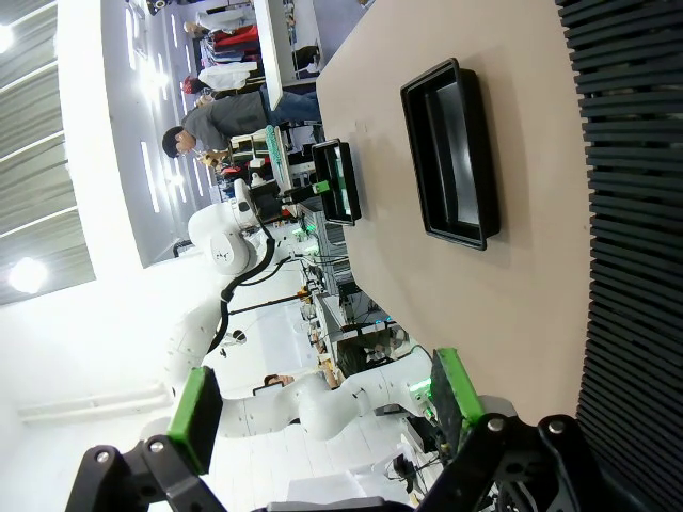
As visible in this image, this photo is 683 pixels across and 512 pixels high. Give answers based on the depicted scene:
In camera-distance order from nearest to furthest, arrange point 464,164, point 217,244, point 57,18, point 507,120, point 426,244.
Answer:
1. point 507,120
2. point 464,164
3. point 426,244
4. point 217,244
5. point 57,18

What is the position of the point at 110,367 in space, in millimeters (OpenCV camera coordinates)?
(-2885, 1282, 4055)

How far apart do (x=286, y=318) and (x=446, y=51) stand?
2.686 metres

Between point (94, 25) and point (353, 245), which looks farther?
point (94, 25)

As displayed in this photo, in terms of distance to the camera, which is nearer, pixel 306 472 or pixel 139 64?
pixel 306 472

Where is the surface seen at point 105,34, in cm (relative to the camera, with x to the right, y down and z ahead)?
(-264.5, -254.1, 315.2)

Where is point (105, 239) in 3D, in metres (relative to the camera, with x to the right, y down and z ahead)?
(-2.656, -0.271, 3.730)

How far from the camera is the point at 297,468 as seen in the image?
307.0 cm

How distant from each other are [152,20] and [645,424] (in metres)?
6.624

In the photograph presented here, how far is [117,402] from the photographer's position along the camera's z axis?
4.130 meters

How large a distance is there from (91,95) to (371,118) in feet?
13.372

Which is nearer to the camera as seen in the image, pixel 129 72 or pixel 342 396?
pixel 342 396

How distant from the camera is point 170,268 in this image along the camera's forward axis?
13.467ft

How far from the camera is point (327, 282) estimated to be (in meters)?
2.764

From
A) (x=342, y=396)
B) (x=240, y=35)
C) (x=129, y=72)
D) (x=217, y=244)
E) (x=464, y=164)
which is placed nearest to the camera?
(x=464, y=164)

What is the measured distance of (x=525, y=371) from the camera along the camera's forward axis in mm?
373

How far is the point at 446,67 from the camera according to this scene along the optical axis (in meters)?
0.334

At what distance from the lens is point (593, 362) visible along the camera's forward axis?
24.5 cm

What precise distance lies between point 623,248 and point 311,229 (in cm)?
266.3

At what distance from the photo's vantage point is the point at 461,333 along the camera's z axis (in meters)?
0.516

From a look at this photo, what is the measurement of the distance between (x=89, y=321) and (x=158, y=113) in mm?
3165

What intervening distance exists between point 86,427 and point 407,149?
16.889 ft

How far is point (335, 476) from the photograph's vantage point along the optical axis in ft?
4.268
